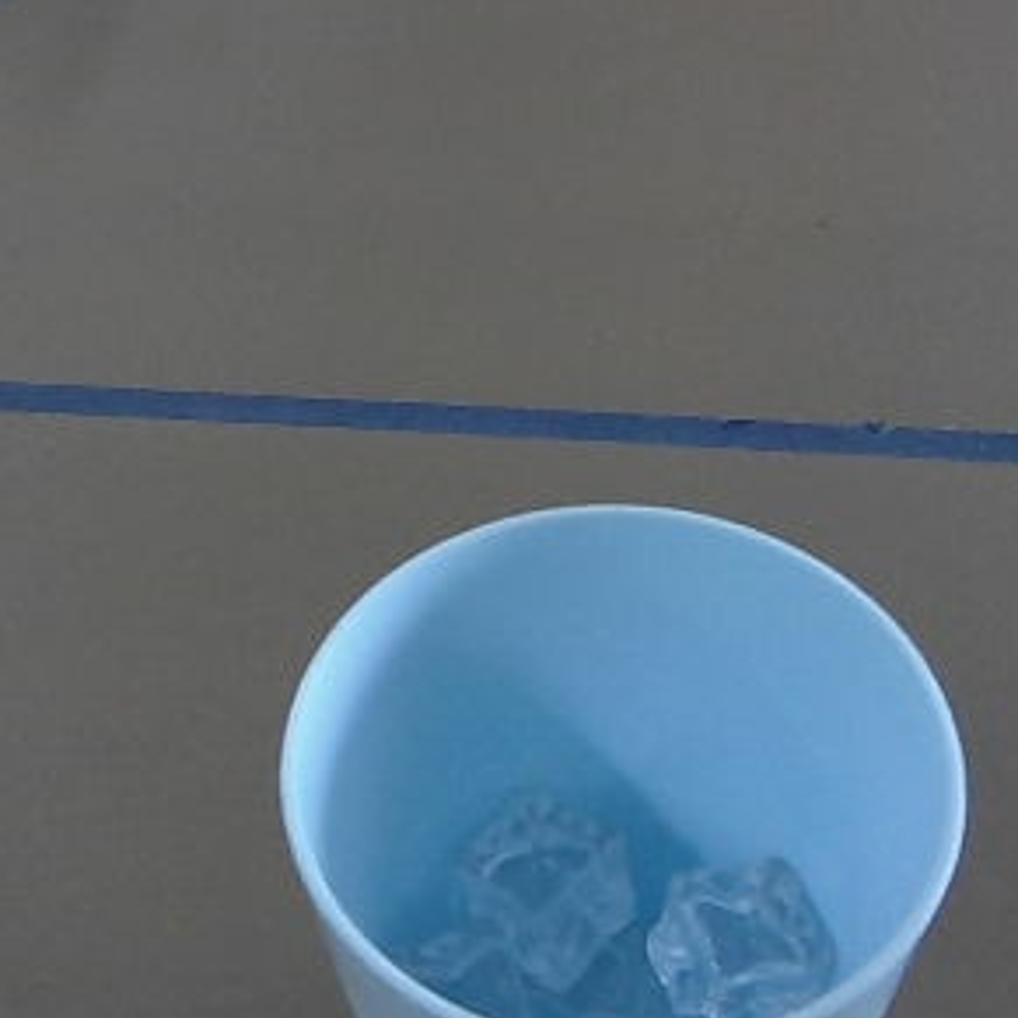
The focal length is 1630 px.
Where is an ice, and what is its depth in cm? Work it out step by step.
Position in the image: (739, 949)
Opposite edges: (662, 979), (812, 903)
Apparent size = sqrt((812 - 662)**2 + (979 - 903)**2) = 168 px
Actual size ~ 2.4 cm
Depth = focal length * actual size / apparent size = 1630 * 2.4 / 168 = 23.3 cm
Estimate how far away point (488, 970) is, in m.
0.225
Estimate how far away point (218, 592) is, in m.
0.321
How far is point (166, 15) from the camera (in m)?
0.503
